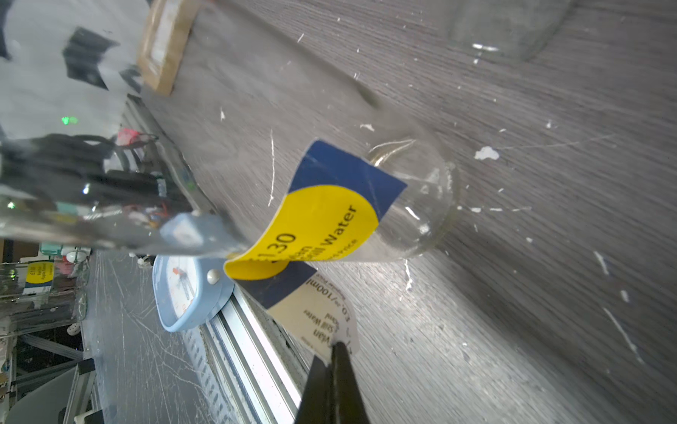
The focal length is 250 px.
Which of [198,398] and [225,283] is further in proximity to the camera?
[198,398]

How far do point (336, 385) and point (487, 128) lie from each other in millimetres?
134

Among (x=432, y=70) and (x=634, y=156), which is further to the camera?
(x=432, y=70)

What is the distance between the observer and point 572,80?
4.61 inches

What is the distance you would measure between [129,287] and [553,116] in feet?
1.981

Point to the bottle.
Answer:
[420,199]

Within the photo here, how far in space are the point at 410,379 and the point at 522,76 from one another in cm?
16.6

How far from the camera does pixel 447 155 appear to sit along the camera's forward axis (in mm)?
147

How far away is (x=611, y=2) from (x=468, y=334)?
0.509 feet

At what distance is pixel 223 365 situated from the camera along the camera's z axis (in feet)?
0.878

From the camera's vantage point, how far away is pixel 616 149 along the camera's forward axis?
108 mm

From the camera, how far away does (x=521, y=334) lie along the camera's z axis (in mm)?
125

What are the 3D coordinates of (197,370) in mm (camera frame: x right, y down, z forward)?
(-165, 173, 298)

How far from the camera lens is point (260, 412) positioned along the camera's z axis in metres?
0.233

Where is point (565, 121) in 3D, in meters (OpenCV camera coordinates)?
(0.104, -0.039, 0.118)

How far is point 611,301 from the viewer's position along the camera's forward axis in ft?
0.354

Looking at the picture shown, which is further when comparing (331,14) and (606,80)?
(331,14)

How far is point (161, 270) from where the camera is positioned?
29.1 centimetres
